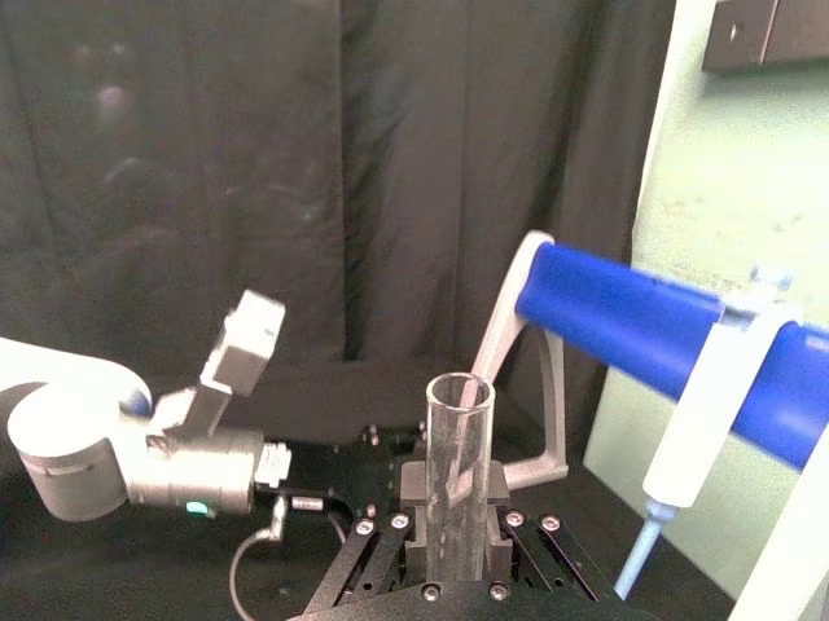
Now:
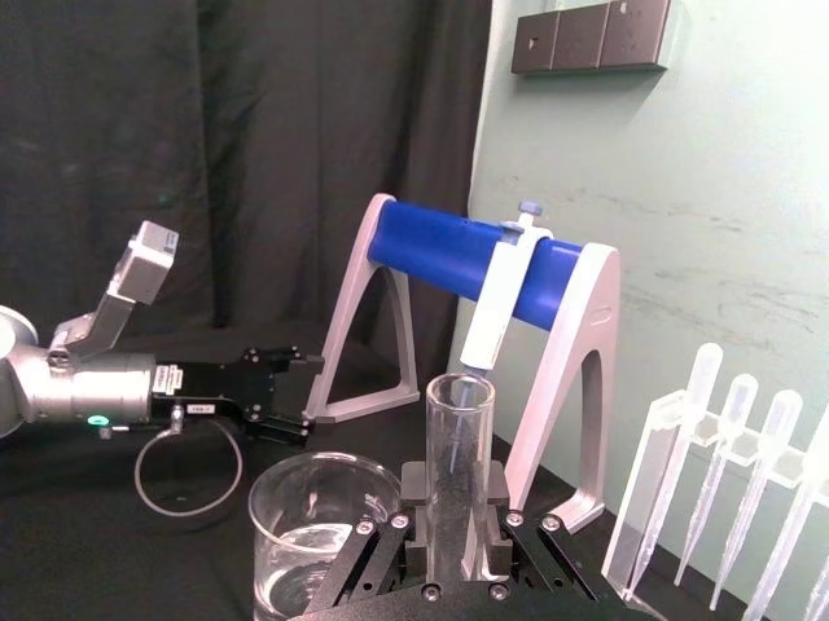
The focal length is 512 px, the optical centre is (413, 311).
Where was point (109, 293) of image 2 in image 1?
[203, 380]
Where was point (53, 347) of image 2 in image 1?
[151, 430]
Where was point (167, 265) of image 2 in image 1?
[267, 352]
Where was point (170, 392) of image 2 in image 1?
[274, 483]
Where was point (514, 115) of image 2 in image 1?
[704, 122]
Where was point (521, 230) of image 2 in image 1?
[756, 314]
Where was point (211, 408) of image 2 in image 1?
[319, 504]
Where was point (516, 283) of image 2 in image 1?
[743, 386]
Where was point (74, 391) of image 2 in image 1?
[172, 478]
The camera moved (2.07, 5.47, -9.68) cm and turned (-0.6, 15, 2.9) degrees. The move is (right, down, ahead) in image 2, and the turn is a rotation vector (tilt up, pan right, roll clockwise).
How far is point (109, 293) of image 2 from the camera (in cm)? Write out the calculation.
In image 1: (203, 380)
Lens distortion: small
Without the rotation = (203, 380) rotated by (0.6, -15, -2.9) degrees = (28, 401)
Shift in y = 401 - 293 = 108 px
Pixels from centre = 401 - 311 = 90 px
Depth = (focal length · move down - pixels from centre · move ahead) / shift = (512 · 5.47 - 90 · (-9.68)) / 108 = (2800.64 - (-871.2)) / 108 = 3671.84 / 108 = 34.0 cm
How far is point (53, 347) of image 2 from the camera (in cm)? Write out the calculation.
In image 1: (151, 430)
Lens distortion: small
Without the rotation = (151, 430) rotated by (0.6, -15, -2.9) degrees = (-40, 467)
Shift in y = 467 - 347 = 120 px
Pixels from centre = 467 - 311 = 156 px
Depth = (focal length · move down - pixels from centre · move ahead) / shift = (512 · 5.47 - 156 · (-9.68)) / 120 = (2800.64 - (-1510.08)) / 120 = 4310.72 / 120 = 35.9 cm
